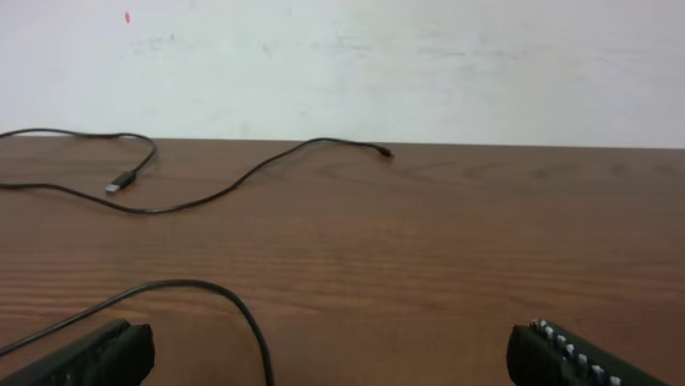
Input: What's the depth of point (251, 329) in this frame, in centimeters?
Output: 30.0 cm.
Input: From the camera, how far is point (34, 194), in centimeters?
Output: 43.8 cm.
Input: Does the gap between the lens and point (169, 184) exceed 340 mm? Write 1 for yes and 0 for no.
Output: 1
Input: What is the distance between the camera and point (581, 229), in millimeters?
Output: 458 mm.
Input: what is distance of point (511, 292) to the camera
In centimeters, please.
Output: 35.7 cm.
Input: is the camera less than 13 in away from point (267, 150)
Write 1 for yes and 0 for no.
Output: 0
